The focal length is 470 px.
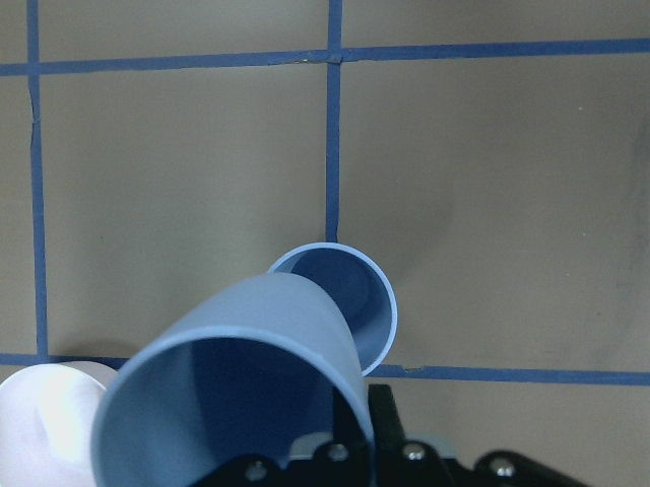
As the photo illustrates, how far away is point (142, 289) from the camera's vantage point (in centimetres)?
37.9

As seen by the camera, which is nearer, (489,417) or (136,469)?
(136,469)

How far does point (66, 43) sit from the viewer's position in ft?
1.215

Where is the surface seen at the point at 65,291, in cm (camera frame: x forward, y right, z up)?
(38.7, -21.4, -3.8)

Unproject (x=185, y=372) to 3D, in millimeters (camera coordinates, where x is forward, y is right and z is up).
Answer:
(194, -58, -53)

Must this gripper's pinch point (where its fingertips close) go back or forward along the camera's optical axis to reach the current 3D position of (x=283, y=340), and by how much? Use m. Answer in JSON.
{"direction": "back", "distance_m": 0.029}

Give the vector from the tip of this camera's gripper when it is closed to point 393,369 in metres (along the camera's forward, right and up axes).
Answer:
(0.201, 0.039, -0.038)

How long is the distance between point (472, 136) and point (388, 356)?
176 millimetres

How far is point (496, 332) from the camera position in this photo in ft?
1.154

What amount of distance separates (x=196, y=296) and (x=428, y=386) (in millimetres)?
193

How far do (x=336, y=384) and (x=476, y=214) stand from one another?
24.8 cm

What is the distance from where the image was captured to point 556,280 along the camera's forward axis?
0.345m

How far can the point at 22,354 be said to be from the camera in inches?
15.58

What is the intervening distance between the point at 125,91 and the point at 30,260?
0.523 feet

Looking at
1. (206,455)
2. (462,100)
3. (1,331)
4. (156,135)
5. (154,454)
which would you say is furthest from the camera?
(1,331)

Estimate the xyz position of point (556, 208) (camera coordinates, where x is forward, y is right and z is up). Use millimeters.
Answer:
(341, 166, 27)

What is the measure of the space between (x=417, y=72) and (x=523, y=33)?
0.078 meters

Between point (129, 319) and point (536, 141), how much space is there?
34.2cm

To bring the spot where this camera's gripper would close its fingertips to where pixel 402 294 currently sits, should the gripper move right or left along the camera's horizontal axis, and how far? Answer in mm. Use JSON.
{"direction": "right", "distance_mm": 46}

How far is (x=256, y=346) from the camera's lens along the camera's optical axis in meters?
0.233

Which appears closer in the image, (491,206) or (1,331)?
(491,206)

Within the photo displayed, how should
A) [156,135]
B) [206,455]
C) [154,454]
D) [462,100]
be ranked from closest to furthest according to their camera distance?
[154,454]
[206,455]
[462,100]
[156,135]

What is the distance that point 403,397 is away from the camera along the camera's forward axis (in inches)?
14.23

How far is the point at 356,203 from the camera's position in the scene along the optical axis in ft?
1.167

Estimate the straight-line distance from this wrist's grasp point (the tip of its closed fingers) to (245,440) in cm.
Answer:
6.0

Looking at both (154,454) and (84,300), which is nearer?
(154,454)

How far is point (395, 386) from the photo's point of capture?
362mm
